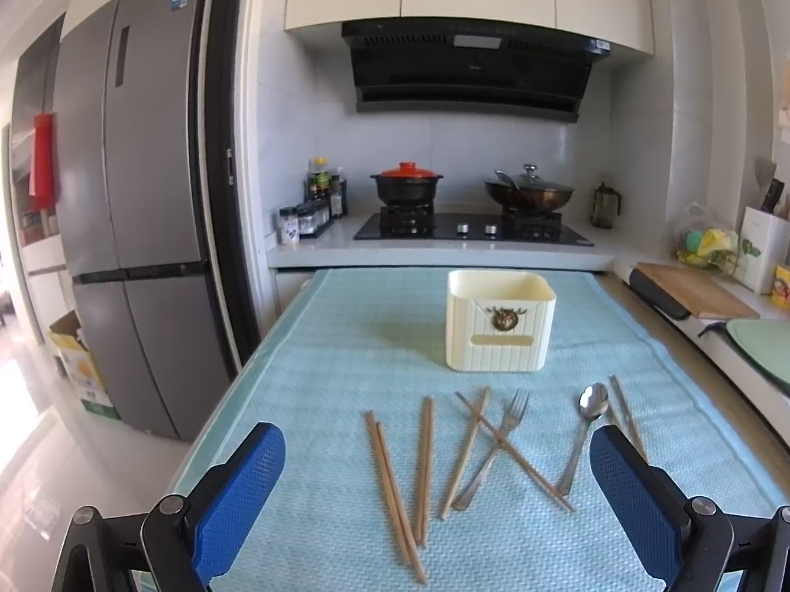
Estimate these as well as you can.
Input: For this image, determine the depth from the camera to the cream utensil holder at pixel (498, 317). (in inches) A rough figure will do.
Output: Approximately 20 inches.
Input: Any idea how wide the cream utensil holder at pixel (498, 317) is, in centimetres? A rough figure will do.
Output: 16 centimetres or so.
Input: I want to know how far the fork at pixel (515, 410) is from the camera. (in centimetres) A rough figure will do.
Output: Somewhere near 47 centimetres.
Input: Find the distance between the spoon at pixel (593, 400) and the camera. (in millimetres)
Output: Somewhere near 471 millimetres.
